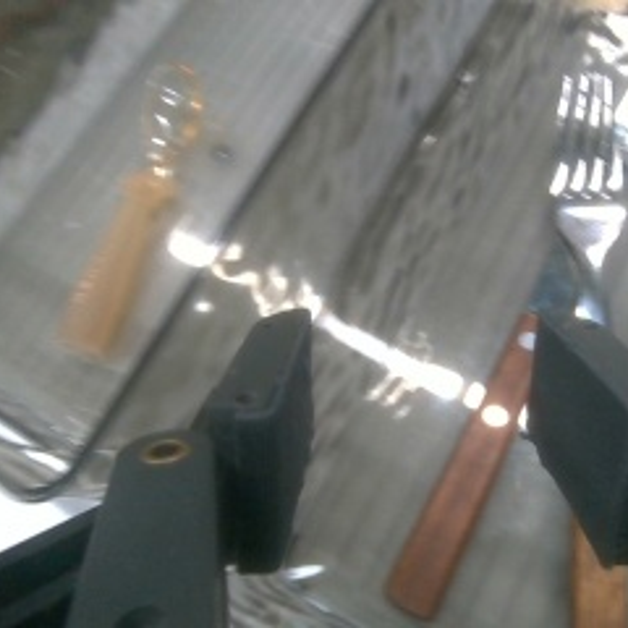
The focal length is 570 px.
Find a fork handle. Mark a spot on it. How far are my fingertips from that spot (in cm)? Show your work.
Where the fingertips would meet: at (415, 357), depth ~ 11.2 cm
Fork handle: at (103, 294), depth ~ 21.7 cm
Forward = object depth - fingertip depth = 21.7 - 11.2 = 10.5 cm
Right of the fingertips ~ -11.1 cm
Down from the fingertips ~ -1.6 cm
Total distance = sqrt(forward**2 + right**2 + down**2) = sqrt(10.5**2 + (-11.1)**2 + (-1.6)**2) = 15.4 cm
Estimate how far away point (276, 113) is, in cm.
25.0
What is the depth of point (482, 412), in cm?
17.8
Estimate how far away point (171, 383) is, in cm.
14.5
